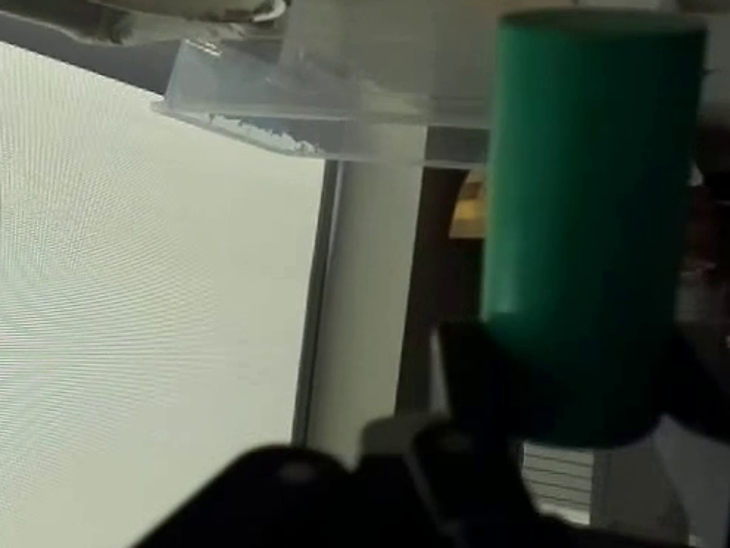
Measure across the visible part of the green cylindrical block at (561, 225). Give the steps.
Real size ≈ 2.8 cm
Opposite edges: (486, 220), (685, 234)
Size in pixels = sqrt((685 - 486)^2 + (234 - 220)^2) = 199 px
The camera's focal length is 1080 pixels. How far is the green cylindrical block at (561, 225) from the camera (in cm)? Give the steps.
Depth = focal length * real size / size in pixels = 1080 * 2.8 / 199 = 15.2 cm
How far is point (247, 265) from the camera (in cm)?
107.6
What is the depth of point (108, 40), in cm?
59.9
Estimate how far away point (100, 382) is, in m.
0.92
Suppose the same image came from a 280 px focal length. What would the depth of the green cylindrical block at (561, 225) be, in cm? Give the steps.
Depth = focal length * real size / size in pixels = 280 * 2.8 / 199 = 3.9 cm
